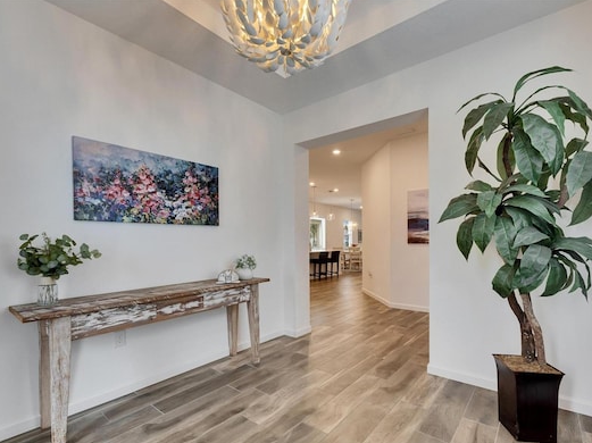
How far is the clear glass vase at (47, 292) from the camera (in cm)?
186.2
